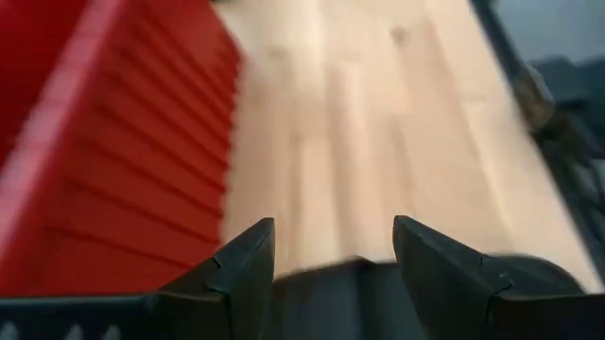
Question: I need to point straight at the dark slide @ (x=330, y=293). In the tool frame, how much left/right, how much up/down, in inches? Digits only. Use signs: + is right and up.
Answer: (0.4, -4.5)

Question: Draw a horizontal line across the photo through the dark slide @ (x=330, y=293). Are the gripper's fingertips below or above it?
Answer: above

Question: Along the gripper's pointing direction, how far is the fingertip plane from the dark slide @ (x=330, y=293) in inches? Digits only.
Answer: 3.7

